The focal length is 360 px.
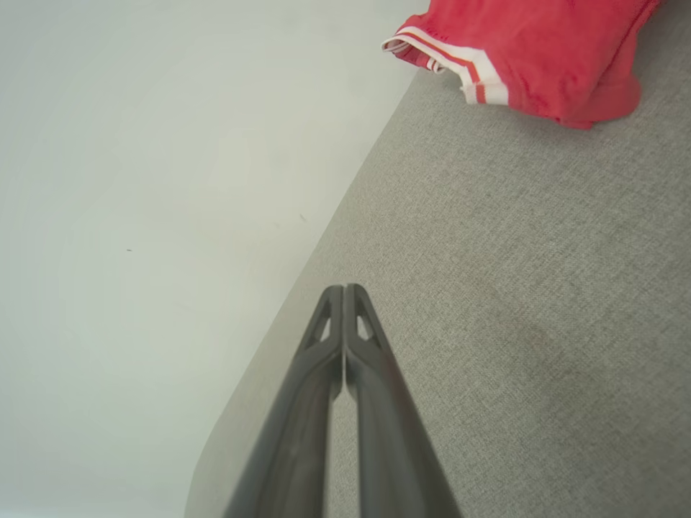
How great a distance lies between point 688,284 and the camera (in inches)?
4.74

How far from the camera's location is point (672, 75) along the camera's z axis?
15.5 cm

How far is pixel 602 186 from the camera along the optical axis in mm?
164

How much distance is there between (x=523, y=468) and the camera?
0.144 metres

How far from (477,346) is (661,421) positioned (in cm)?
8.7

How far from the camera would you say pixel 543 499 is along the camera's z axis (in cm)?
13.3

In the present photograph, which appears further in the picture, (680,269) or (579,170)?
(579,170)

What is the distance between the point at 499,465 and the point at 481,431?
0.018 meters

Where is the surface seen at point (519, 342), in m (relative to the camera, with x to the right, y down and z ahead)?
(0.086, 0.041, 0.169)

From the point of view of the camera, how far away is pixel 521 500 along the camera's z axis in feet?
0.458

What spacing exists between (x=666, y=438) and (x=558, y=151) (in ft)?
0.484

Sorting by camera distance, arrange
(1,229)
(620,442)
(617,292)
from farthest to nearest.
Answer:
(1,229) → (617,292) → (620,442)

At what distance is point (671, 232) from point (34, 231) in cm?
56.8

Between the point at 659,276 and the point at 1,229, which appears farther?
the point at 1,229

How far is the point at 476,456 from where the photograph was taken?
0.540ft

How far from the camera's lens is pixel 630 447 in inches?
4.56

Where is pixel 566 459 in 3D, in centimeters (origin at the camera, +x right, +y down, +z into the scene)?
(8.9, 8.1, 13.2)

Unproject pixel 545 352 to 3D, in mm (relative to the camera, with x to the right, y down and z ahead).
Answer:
(92, 43, 156)

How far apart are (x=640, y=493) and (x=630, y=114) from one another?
0.536ft

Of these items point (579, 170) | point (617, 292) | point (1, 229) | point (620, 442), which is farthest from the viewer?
point (1, 229)

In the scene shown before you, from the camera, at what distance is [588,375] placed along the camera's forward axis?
0.137 metres

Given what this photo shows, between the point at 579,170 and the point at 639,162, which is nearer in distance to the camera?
the point at 639,162
